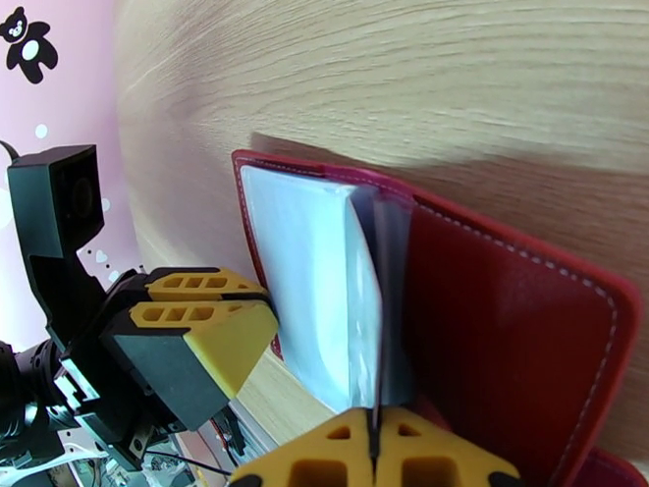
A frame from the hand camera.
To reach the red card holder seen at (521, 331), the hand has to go right.
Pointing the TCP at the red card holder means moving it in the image up.
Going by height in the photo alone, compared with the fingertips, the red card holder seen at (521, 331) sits higher.
